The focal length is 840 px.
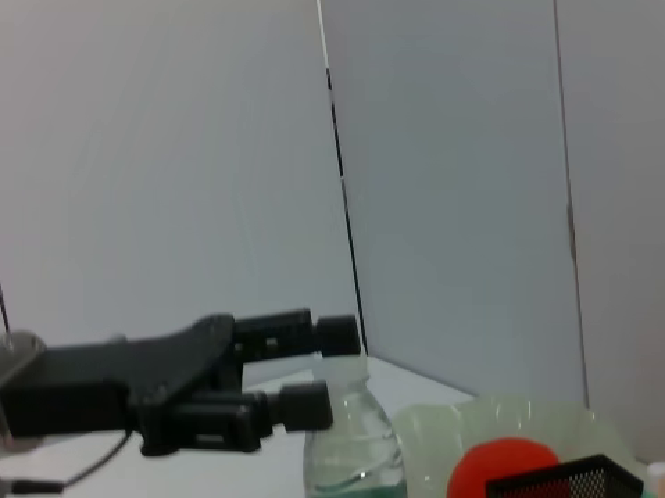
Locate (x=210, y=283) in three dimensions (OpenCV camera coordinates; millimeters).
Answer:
(-140, 40, 977)

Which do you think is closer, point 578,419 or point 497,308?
point 578,419

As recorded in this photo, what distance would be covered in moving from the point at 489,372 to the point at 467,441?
0.159 metres

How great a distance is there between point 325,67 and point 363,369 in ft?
1.957

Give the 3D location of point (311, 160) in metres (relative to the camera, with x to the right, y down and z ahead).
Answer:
(-0.025, -0.107, 1.012)

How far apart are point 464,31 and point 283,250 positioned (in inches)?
14.34

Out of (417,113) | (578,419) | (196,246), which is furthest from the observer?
(196,246)

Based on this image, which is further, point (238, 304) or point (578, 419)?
point (238, 304)

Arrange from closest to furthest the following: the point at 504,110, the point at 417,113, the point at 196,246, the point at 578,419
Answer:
the point at 578,419
the point at 504,110
the point at 417,113
the point at 196,246

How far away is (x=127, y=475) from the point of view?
0.802 meters

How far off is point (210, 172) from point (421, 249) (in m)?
0.255

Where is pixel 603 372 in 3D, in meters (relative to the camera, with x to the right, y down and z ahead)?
(0.225, 0.103, 0.691)

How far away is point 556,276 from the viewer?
0.718 meters

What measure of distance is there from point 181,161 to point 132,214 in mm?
79

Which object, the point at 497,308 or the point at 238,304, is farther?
the point at 238,304

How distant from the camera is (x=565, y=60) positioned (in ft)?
2.166

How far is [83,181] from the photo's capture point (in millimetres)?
905

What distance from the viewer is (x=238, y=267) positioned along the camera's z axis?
990mm

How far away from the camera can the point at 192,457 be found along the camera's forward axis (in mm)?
821

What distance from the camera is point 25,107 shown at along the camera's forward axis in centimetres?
87.3

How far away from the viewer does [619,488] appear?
43.8 centimetres

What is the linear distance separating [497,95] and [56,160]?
0.458 m

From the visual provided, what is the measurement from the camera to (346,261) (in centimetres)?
104.8
